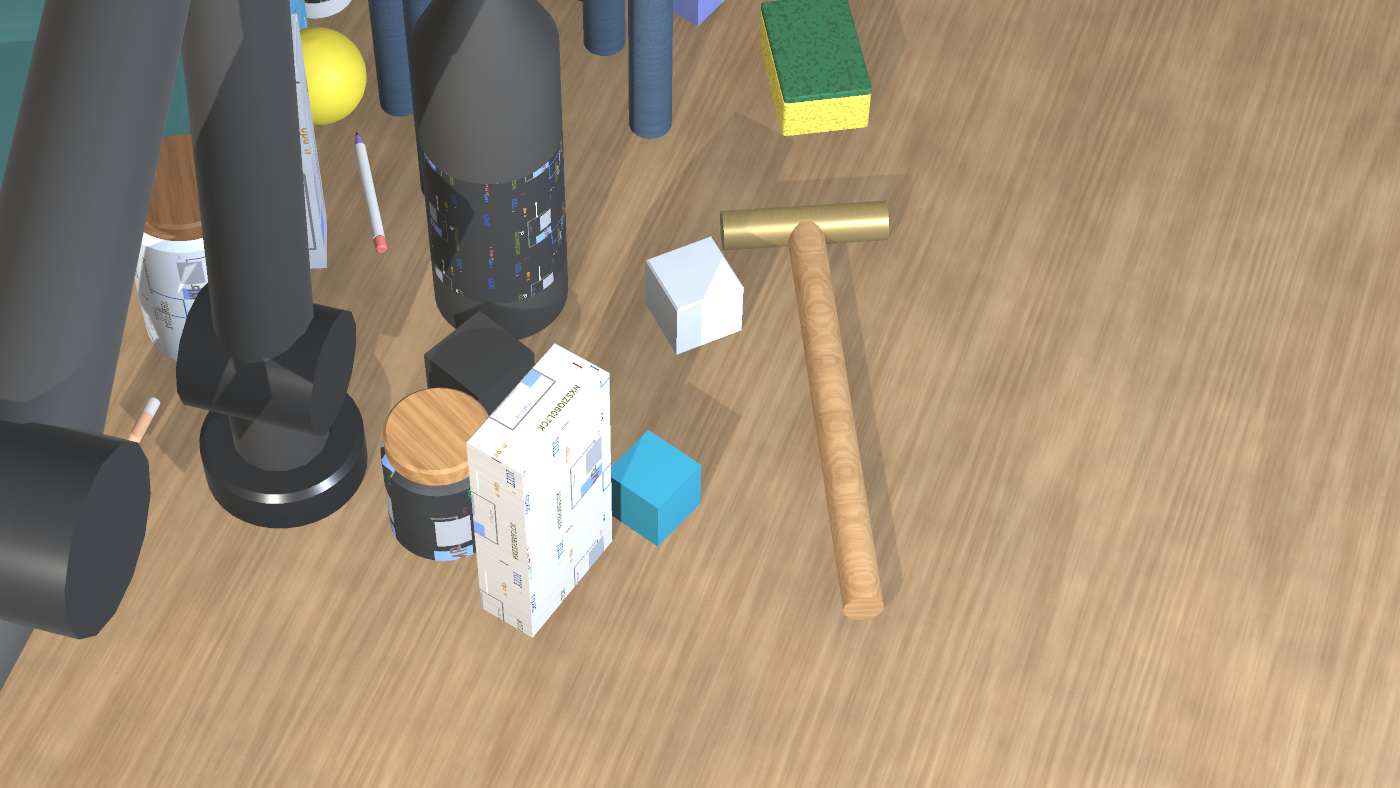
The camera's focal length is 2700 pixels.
the sponge at <814, 66> minus the box at <542, 488> depth (feet): 1.1
the spot at pixel <141, 276> camera distance (feet): 5.5
the spot at pixel <14, 325> vs the hammer at <826, 369> closest: spot at pixel <14, 325>
